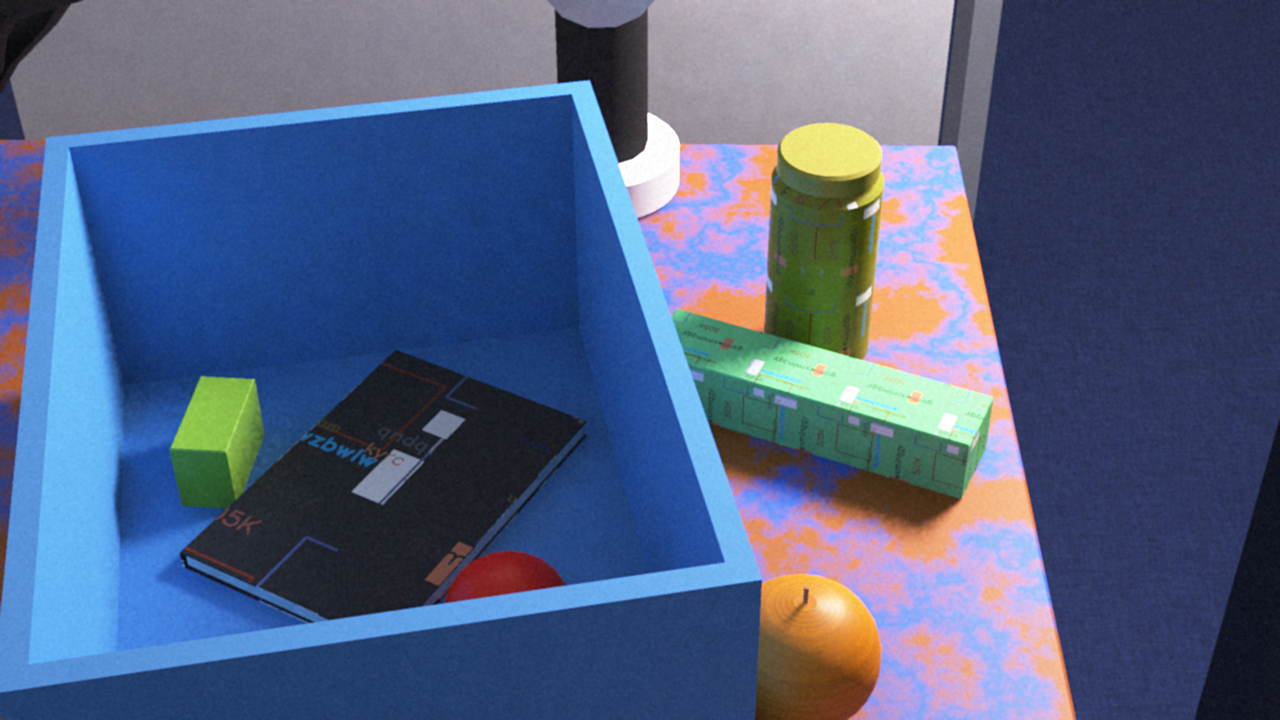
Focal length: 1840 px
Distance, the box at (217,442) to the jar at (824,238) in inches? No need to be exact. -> 14 inches
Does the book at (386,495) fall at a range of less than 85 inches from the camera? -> yes
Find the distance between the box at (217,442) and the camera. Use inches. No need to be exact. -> 39 inches
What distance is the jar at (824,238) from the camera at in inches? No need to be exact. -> 41 inches
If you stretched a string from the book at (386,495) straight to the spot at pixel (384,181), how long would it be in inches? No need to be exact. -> 7 inches
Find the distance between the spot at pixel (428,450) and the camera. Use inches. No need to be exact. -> 41 inches
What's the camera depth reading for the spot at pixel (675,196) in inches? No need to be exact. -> 50 inches
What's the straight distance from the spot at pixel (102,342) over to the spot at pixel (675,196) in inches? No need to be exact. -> 16 inches
